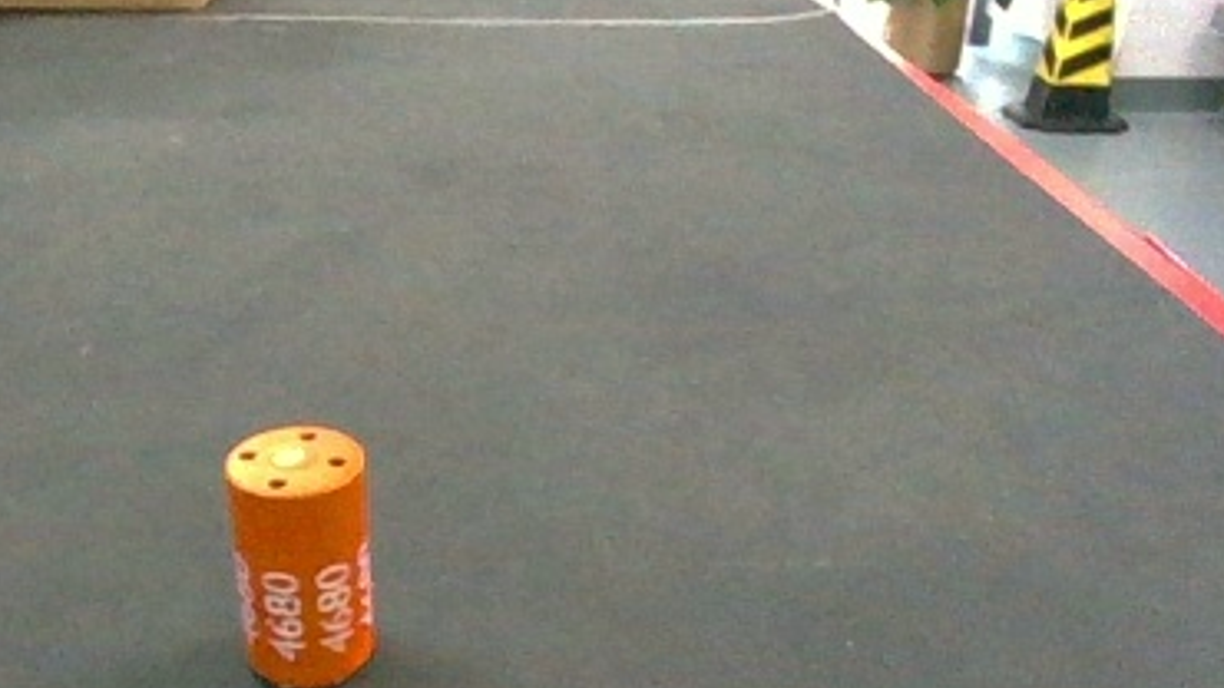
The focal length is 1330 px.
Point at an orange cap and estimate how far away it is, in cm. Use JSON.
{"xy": [296, 481], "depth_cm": 41.0}
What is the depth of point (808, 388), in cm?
65.1
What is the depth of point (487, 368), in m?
0.67
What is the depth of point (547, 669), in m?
0.45
